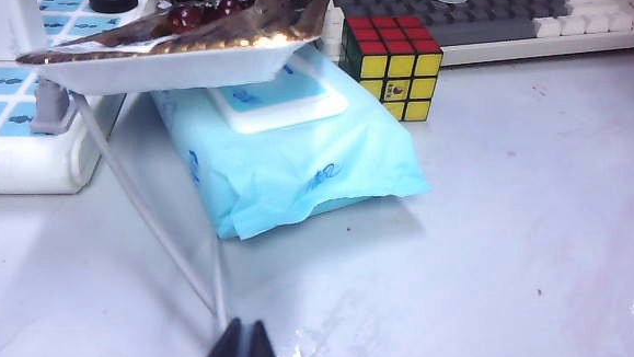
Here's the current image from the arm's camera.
(1) If the image is given a quarter turn counterclockwise, would the pale blue soft packet at x=262, y=181 end up above or below the power strip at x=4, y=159?
Solution: above
(2) Is the gripper's right side, from the camera's view, the side facing the power strip?
Solution: no
